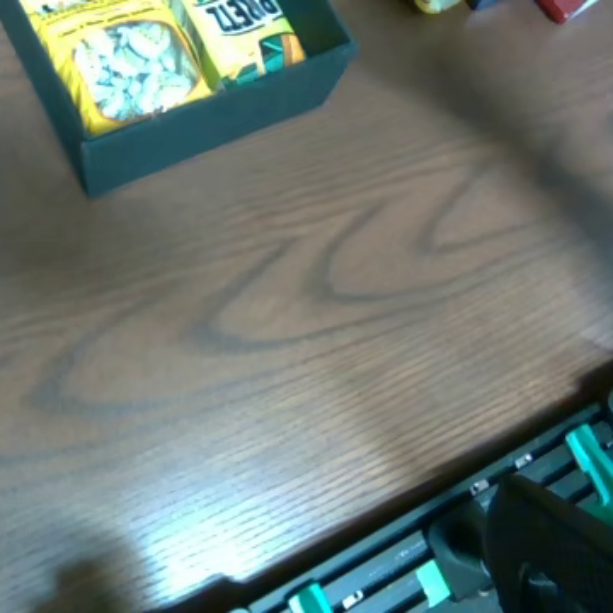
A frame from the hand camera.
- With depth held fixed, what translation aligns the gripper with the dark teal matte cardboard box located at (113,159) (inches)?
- left 3 in; up 0 in
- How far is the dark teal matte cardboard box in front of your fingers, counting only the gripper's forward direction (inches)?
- 12 in
